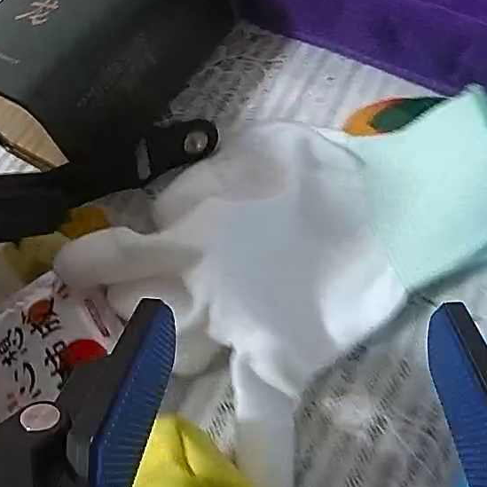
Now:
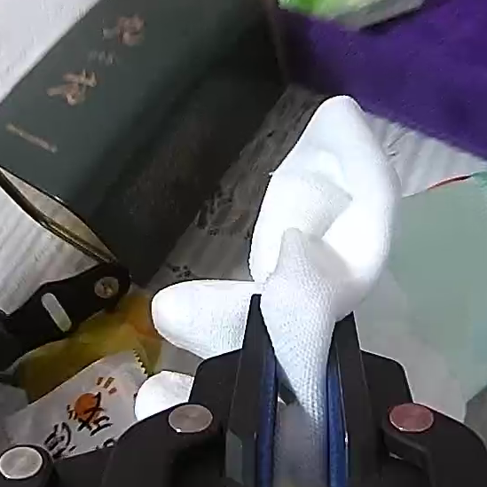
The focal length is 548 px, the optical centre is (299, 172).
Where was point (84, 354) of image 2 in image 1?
[35, 267]
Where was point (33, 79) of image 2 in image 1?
[2, 7]
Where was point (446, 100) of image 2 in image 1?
[379, 26]
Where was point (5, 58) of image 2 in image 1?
out of view
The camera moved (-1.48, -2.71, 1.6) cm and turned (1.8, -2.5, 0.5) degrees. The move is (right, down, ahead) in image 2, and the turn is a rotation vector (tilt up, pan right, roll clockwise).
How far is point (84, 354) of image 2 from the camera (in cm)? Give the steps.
Same point in image 1: (35, 267)
Lens distortion: too large to triangulate
Depth ≈ 19.3 cm
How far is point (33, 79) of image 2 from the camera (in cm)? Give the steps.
Same point in image 1: (2, 7)
Lens distortion: too large to triangulate
Depth ≈ 19.8 cm
